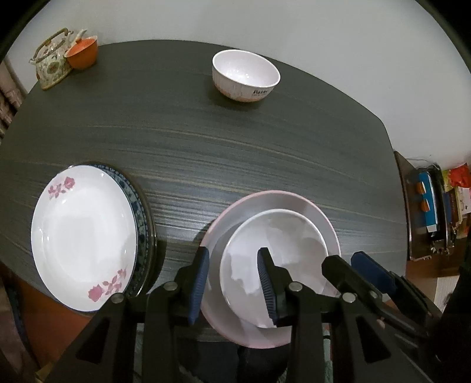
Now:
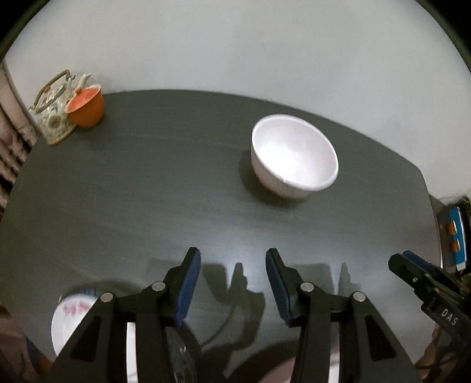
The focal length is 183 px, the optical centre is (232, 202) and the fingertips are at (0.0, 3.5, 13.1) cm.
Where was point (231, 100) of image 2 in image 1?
[200, 45]
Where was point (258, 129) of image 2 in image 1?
[218, 56]
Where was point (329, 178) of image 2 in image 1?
[272, 84]
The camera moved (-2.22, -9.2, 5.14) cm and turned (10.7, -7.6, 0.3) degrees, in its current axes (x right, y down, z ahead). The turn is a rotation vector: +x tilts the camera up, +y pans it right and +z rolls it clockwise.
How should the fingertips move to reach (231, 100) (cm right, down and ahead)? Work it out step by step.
Same point in image 1: (200, 45)
Lens distortion: too large to triangulate
Depth ~ 28.1 cm
Right of the camera ~ -0.3 cm
Down from the camera ~ -17.6 cm
Offset = (right, down, depth) - fingertips = (-0.3, -17.6, 28.1) - (0.0, 3.5, 13.1) = (-0.3, -21.1, 15.0) cm
Is that point where the fingertips would close? no
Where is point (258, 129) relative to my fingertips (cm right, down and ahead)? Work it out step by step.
Same point in image 1: (218, 56)
Lens distortion: too large to triangulate
Depth ~ 19.1 cm
Right of the camera ~ 2.9 cm
Down from the camera ~ -8.1 cm
Offset = (right, down, depth) - fingertips = (2.9, -8.1, 19.1) - (0.0, 3.5, 13.1) = (2.9, -11.6, 6.0) cm
Is that point where the fingertips would close? no
